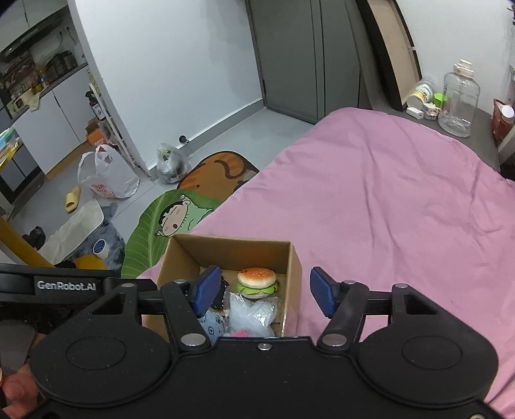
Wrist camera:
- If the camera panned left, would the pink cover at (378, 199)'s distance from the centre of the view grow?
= yes
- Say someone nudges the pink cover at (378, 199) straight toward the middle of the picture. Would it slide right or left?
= left
